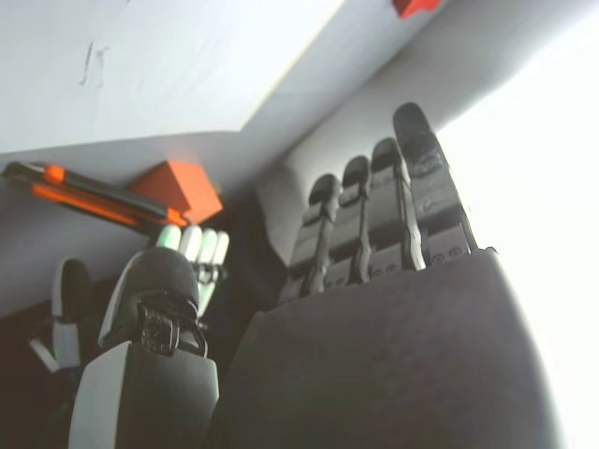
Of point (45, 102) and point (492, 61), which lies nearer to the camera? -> point (45, 102)
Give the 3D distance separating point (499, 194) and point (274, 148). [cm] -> ~29.4 cm
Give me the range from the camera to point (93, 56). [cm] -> ~16.1 cm
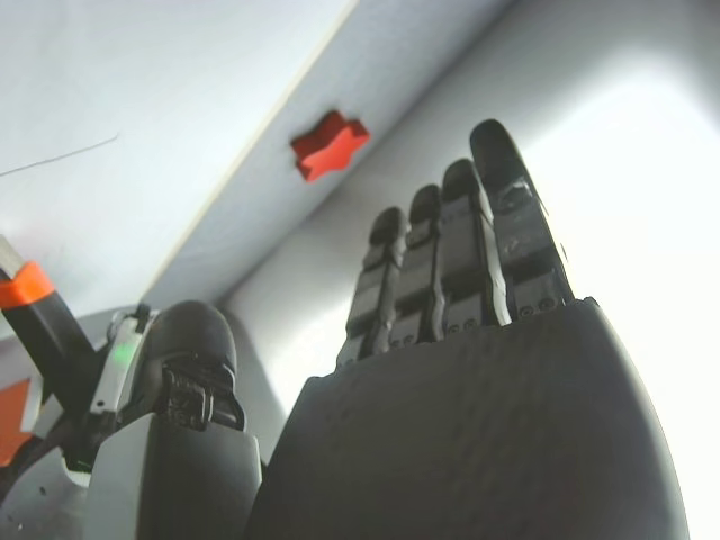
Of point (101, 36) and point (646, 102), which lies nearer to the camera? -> point (101, 36)
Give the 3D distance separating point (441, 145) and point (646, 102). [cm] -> ~14.8 cm
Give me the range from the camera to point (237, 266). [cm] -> ~40.2 cm
